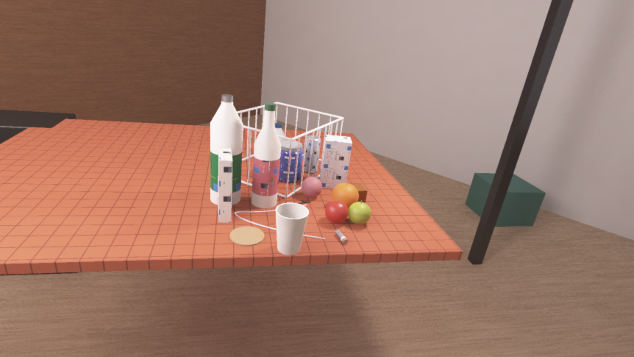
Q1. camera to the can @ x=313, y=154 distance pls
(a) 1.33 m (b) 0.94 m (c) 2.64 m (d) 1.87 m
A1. a

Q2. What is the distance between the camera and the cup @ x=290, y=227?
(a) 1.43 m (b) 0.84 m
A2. b

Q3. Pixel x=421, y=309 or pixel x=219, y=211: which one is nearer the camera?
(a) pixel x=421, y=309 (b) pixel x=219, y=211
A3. b

